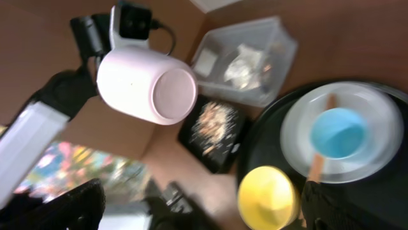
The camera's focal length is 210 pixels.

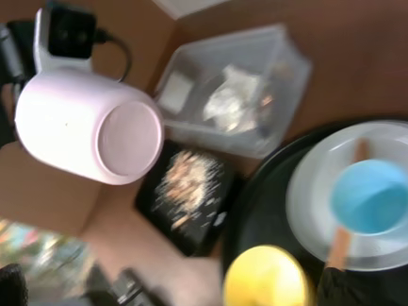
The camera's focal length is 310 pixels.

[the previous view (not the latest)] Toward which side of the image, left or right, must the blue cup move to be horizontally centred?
left
